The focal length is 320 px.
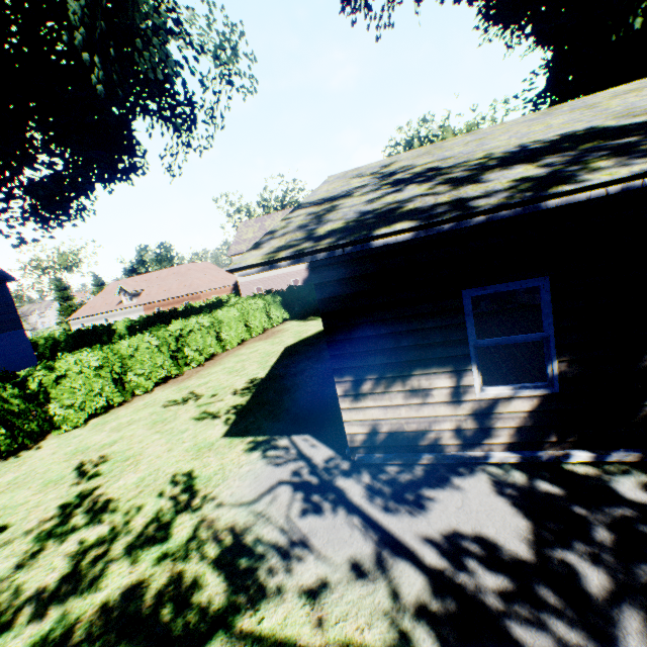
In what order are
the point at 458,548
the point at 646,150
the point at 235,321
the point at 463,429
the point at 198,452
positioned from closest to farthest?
1. the point at 646,150
2. the point at 458,548
3. the point at 463,429
4. the point at 198,452
5. the point at 235,321

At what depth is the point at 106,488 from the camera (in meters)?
6.48

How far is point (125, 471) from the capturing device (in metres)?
6.99

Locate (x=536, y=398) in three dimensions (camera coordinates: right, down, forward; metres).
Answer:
(2.96, 1.05, 4.50)

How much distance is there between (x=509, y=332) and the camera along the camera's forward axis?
10.4 m

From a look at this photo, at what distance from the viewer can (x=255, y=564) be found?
4.02 meters

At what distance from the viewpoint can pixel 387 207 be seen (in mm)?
4152

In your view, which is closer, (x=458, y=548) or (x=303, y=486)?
(x=458, y=548)

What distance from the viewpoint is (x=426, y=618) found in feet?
10.0

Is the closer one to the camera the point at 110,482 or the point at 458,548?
the point at 458,548

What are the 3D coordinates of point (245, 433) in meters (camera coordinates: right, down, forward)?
(-1.84, 2.57, 7.58)

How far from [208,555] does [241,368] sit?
9372 mm

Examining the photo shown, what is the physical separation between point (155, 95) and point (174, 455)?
16.8 metres

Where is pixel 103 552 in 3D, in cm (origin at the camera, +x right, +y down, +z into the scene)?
(-324, 338, 477)

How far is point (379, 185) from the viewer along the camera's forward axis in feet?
18.8

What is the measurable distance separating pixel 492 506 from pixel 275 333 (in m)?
16.7

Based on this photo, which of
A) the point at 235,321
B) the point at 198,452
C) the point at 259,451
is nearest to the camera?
the point at 259,451

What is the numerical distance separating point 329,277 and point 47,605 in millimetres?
5626

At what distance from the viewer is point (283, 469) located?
585 cm

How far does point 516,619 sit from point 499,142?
6813 millimetres

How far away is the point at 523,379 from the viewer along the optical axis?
7031 millimetres

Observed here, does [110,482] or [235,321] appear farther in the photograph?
[235,321]

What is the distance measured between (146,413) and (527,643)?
1065cm
